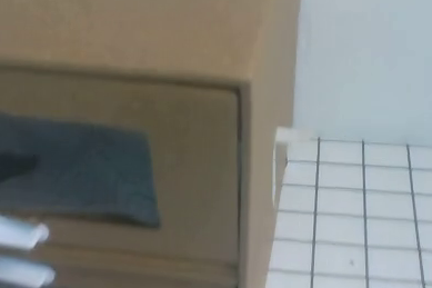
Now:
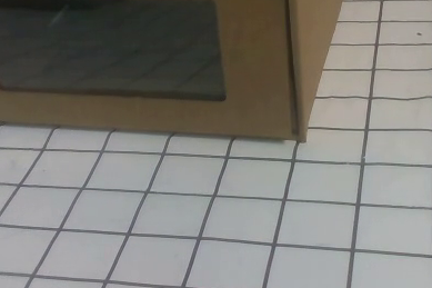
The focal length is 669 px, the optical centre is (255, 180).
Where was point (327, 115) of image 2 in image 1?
out of view
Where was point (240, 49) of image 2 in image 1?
out of view
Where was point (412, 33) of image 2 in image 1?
[345, 261]
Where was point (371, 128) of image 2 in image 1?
out of view
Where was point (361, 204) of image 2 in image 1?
out of view
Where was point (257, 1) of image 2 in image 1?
out of view
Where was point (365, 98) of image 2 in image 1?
out of view
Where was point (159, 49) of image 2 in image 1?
out of view
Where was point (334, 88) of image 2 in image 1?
out of view
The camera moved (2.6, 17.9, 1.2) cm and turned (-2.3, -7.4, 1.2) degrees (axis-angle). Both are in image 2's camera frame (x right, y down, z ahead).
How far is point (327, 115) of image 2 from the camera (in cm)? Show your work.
Match in image 1: out of view, so can't triangulate
Estimated depth ≈ 52.3 cm
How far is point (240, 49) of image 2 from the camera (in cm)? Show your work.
Match in image 1: out of view, so can't triangulate
Estimated depth ≈ 45.7 cm
